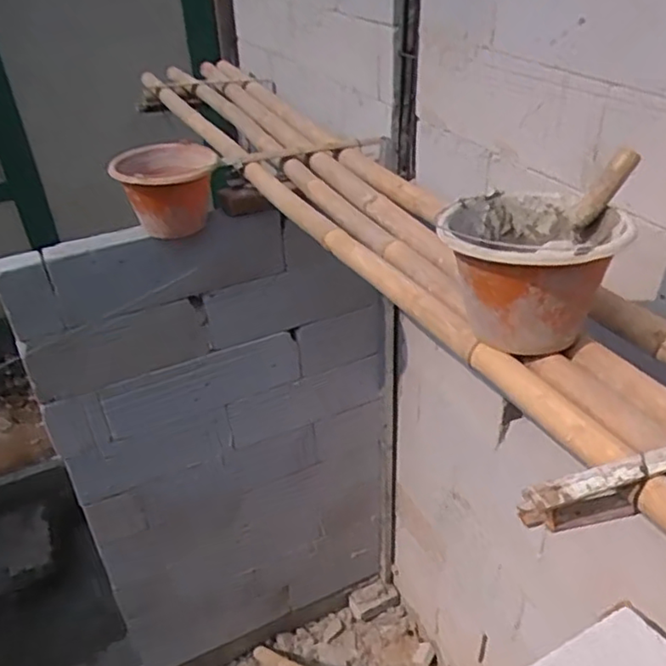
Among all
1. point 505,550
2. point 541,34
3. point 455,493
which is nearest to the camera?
point 541,34

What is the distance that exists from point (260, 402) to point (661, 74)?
1.587 meters

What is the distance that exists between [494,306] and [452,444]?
134.3 cm

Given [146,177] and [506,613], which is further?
[506,613]

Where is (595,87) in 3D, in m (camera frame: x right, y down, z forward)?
(0.481, -0.451, 1.191)

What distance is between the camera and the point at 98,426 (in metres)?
2.015

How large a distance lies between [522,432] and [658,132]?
0.893m

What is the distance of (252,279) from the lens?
1.999 metres

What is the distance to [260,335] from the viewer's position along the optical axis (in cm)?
210.9

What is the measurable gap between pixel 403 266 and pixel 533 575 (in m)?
1.183

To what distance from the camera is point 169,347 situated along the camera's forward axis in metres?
1.991

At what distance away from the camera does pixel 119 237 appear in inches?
69.44

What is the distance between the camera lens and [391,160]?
79.33 inches

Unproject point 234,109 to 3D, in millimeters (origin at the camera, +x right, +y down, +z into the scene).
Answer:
(-411, -937, 2719)

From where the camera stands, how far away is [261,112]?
2.627 meters

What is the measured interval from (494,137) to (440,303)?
0.635 meters

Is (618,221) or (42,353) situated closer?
(618,221)

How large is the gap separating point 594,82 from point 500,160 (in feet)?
1.148

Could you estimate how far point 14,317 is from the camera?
1768mm

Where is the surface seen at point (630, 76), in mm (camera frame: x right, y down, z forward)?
(507, -436, 1106)

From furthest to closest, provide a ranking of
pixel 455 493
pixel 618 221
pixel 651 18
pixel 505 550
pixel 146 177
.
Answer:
pixel 455 493 → pixel 505 550 → pixel 146 177 → pixel 651 18 → pixel 618 221

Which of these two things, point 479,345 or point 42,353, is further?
point 42,353

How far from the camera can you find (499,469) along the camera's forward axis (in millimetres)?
1943
